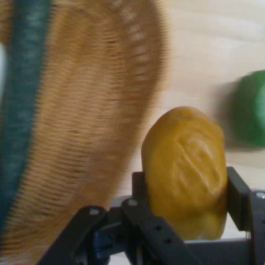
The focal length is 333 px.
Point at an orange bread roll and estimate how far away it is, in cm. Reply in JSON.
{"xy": [187, 166], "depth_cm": 16.0}
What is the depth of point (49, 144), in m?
0.37
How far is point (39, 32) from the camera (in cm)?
32.3
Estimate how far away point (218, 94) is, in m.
0.39
